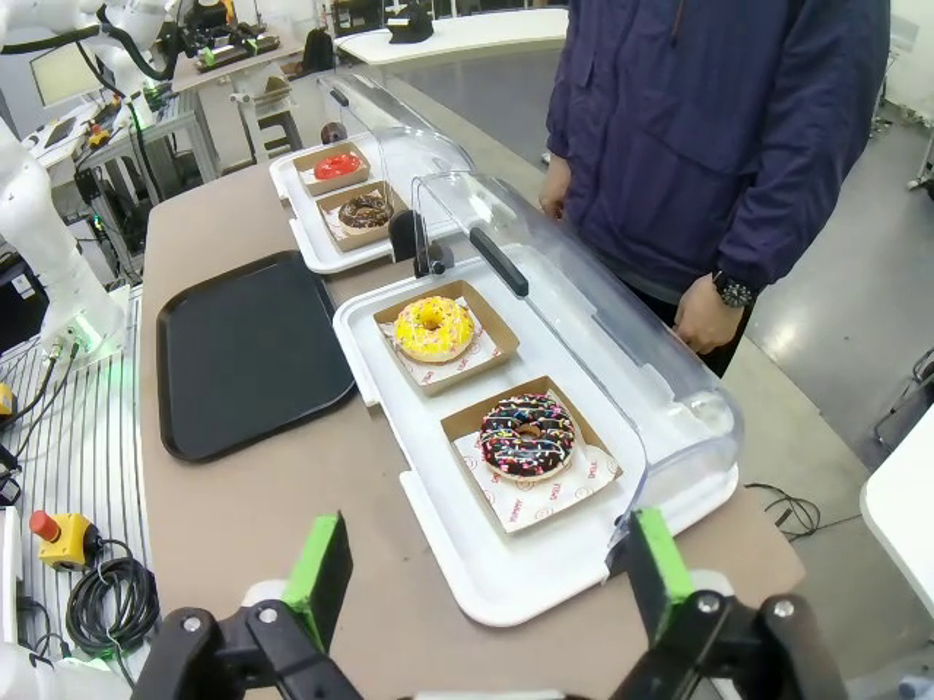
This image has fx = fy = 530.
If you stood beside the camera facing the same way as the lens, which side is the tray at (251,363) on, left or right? Left.
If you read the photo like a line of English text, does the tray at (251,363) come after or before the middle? Before.
